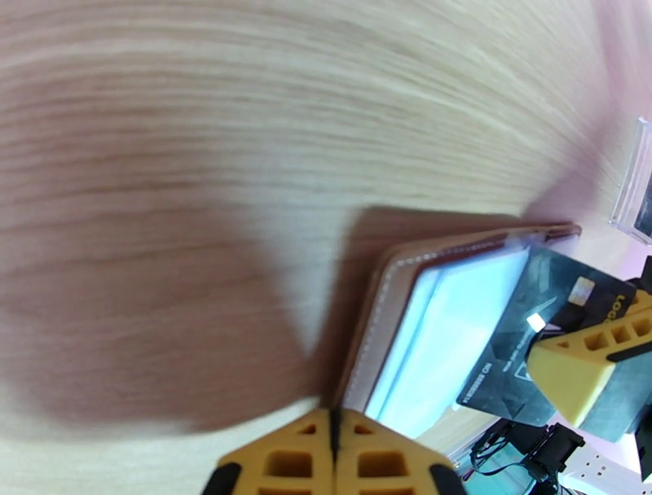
the dark credit card at (529, 326) camera depth (cm): 11.9
the surface at (241, 372) z-depth (cm): 7.8
depth to the surface at (269, 378) (cm): 8.4
measured depth of the surface at (494, 233) (cm): 9.8
real distance the surface at (294, 363) to the dark credit card at (529, 326) (cm): 9.6
farther item, the surface at (271, 286) vs the surface at (508, 241): surface at (508, 241)
